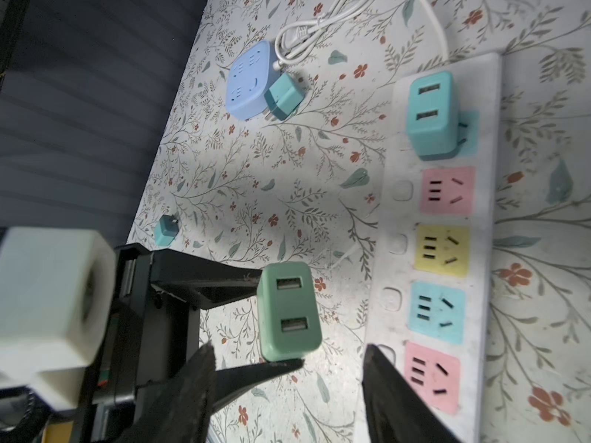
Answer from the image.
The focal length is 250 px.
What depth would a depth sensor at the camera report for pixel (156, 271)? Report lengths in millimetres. 137 mm.
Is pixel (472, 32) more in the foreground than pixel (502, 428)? Nope.
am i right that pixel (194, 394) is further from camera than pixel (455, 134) Nope.
